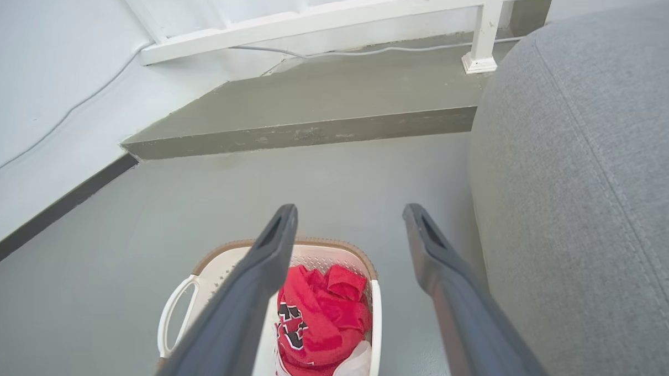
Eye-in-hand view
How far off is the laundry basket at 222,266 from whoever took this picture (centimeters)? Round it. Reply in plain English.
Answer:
In camera coordinates, the laundry basket at 222,266 has a depth of 44cm.
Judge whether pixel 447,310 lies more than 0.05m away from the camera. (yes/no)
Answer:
yes
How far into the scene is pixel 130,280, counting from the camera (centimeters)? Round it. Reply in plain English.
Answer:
The range from the camera to pixel 130,280 is 61cm.
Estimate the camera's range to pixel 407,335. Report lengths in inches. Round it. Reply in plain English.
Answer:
Pixel 407,335 appears at a camera distance of 16in.
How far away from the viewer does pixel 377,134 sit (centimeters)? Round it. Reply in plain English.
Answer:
Pixel 377,134 sits 67cm from the camera.
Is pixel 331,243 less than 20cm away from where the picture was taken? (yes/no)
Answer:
no
